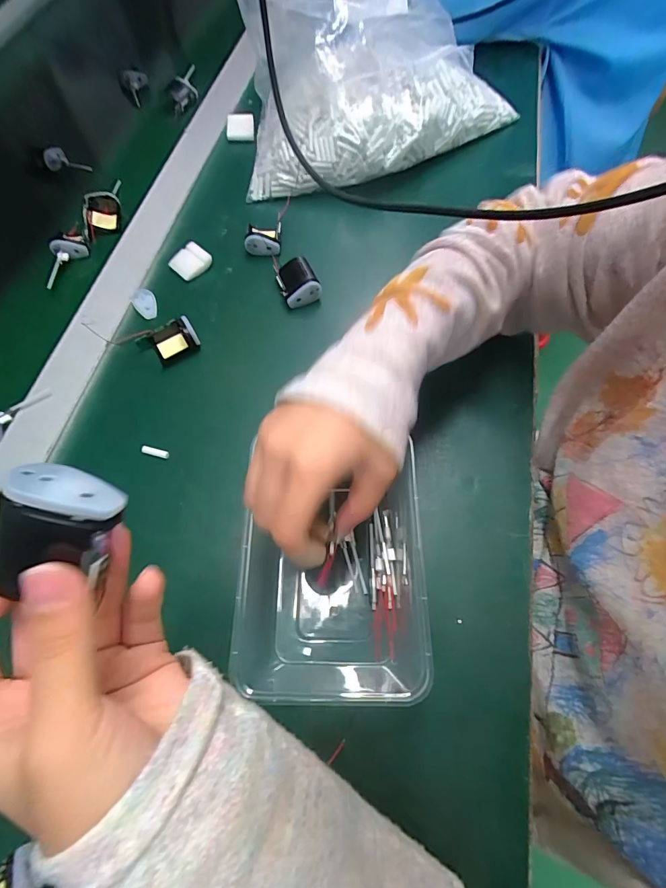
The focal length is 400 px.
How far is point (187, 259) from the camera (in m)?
0.414
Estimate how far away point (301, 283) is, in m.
0.387
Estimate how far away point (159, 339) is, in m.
0.364
